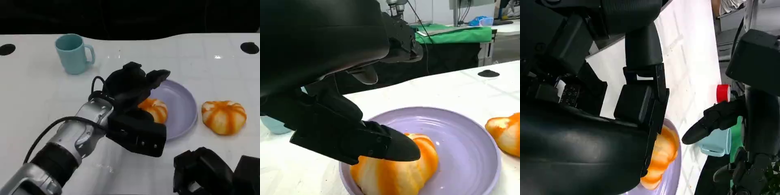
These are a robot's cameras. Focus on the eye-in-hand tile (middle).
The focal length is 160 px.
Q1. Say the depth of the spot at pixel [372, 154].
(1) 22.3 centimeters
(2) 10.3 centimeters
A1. 2

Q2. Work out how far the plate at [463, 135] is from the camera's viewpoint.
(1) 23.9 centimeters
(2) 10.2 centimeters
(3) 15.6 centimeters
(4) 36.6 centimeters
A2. 1

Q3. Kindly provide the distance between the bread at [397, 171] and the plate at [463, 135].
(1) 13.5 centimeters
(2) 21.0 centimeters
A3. 1

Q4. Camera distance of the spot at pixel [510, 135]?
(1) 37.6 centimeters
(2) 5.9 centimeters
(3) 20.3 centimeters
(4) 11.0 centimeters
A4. 3

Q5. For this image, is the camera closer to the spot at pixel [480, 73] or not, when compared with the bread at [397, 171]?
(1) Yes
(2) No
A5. 2

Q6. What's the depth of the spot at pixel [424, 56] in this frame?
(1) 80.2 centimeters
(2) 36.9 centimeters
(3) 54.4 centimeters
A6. 1

